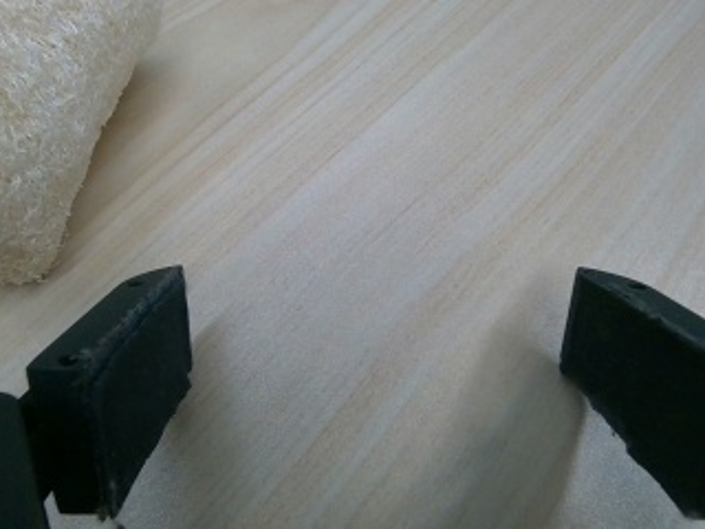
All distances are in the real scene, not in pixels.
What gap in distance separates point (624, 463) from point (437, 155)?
0.08 metres

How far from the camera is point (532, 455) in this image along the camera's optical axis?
0.10m

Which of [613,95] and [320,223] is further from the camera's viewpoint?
[613,95]

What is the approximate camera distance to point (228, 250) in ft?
0.38

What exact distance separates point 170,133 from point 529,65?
0.11 m

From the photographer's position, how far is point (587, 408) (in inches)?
3.95

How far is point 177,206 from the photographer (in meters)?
0.12

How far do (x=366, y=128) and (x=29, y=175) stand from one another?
84mm

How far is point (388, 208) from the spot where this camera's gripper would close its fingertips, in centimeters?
2.4

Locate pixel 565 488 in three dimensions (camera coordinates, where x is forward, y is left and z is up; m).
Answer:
(0.094, -0.041, -0.044)

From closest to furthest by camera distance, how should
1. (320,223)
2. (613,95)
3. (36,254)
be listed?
(36,254) < (320,223) < (613,95)

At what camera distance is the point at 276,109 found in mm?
138

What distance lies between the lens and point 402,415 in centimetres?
9.9

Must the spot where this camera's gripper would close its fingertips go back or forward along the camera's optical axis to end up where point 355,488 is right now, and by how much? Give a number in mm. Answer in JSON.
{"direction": "back", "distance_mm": 20}

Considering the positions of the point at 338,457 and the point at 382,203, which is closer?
the point at 338,457

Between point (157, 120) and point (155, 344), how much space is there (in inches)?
3.33

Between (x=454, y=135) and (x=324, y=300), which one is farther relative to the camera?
(x=454, y=135)

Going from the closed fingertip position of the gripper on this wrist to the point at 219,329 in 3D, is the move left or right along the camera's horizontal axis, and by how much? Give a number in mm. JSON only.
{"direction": "left", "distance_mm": 36}

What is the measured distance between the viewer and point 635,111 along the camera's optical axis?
0.14 meters

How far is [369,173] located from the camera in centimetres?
12.8

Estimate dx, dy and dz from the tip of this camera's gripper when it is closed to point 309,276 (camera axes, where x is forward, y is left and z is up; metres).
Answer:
(0.000, 0.016, 0.004)

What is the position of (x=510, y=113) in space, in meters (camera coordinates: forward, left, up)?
(0.141, -0.046, 0.044)

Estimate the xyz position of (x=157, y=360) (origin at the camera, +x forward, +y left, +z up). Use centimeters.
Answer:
(7.5, 3.1, -1.5)

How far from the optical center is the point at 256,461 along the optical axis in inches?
3.68

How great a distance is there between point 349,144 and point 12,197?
8.1 centimetres

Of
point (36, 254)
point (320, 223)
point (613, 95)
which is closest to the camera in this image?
point (36, 254)

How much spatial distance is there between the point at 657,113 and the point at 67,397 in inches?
6.45
